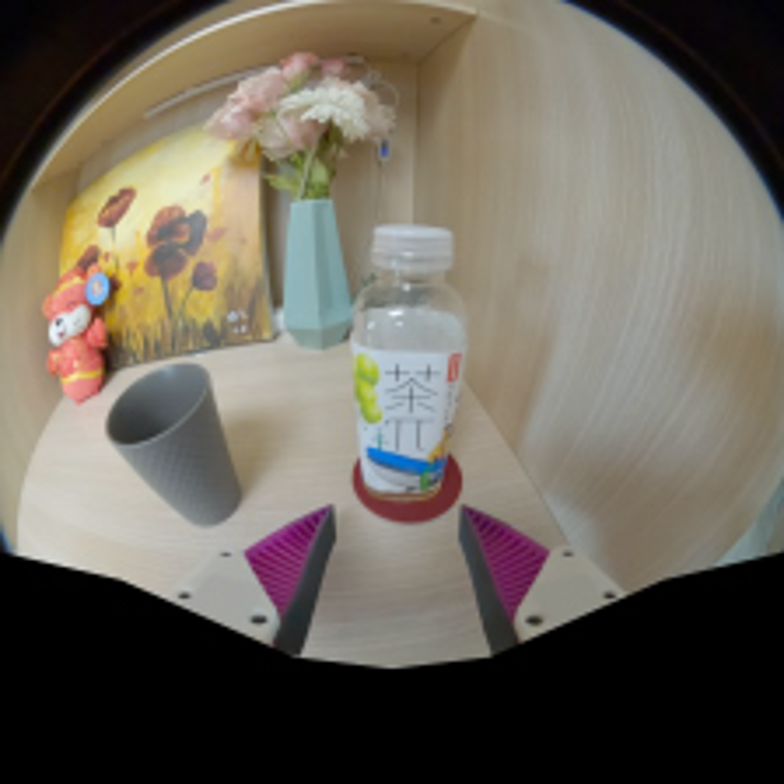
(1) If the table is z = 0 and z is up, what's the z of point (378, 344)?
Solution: Around 135 millimetres.
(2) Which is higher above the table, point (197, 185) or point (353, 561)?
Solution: Point (197, 185).
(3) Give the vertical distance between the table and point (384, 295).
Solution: Around 156 millimetres.
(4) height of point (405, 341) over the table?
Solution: Around 138 millimetres.
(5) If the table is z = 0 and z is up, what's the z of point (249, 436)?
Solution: Around 0 millimetres.
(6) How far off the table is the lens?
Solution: Around 202 millimetres.
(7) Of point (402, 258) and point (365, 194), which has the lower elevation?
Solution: Point (402, 258).
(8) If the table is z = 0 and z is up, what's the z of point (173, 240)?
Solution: Around 187 millimetres.
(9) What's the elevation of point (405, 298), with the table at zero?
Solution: Around 156 millimetres.
